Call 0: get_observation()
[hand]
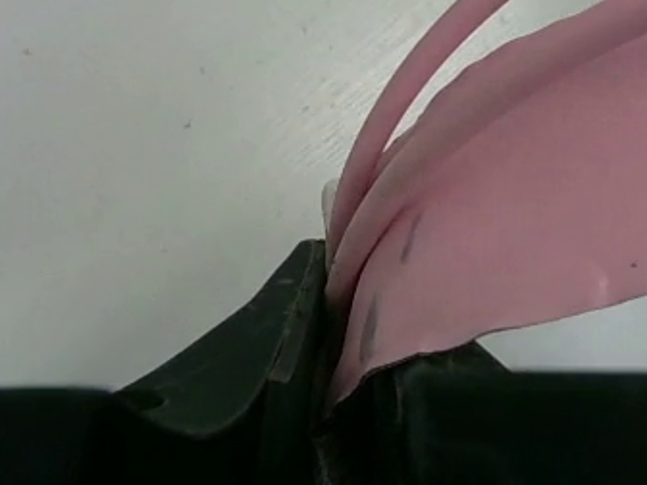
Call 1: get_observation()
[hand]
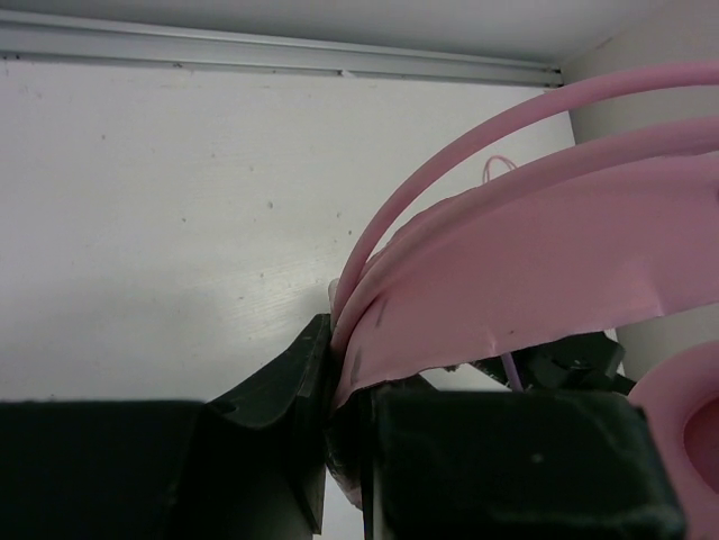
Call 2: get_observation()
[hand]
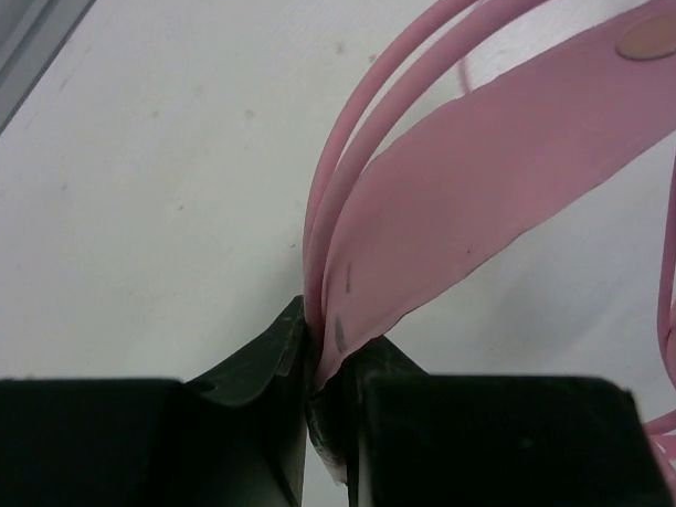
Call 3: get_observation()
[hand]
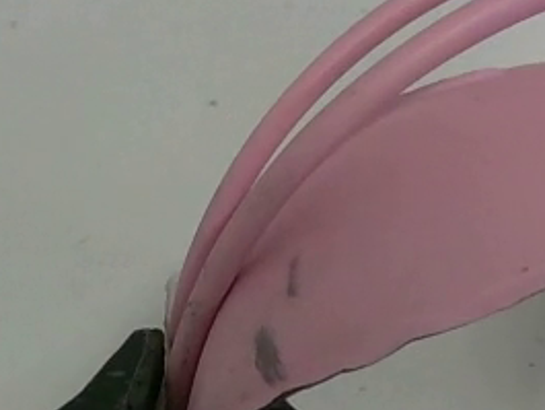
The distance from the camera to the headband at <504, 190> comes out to 0.102 meters.
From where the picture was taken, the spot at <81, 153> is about 0.379 meters away.
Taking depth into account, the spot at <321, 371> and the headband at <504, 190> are 0.032 meters apart.
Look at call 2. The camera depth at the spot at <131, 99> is 0.362 meters.
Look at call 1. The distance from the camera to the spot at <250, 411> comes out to 0.070 meters.
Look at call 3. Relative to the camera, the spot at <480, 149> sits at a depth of 0.107 meters.
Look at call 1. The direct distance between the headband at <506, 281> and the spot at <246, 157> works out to 0.463 meters.
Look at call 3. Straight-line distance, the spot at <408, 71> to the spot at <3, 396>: 0.339 meters.
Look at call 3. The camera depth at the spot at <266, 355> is 0.102 meters.
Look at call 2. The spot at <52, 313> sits 0.393 meters from the camera.
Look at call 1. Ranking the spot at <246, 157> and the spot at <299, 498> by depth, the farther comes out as the spot at <246, 157>.
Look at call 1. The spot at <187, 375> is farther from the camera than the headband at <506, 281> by 0.357 meters.
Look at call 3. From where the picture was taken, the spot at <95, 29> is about 0.376 meters away.
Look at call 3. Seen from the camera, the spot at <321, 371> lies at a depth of 0.098 meters.
